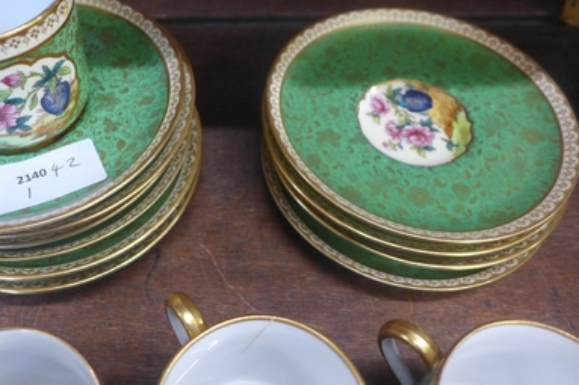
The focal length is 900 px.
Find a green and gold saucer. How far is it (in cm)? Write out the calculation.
Pixel: (424, 115)
Edges: (269, 73), (575, 181)
Apparent span = √((575 − 269)² + (181 − 73)²) = 324 px
Real span ≈ 10.3 cm
Depth = focal length × real span ÷ apparent span = 900 × 10.3 ÷ 324 = 28.6 cm
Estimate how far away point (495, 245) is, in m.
0.257
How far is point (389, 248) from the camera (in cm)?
25.9
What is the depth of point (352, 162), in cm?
27.5
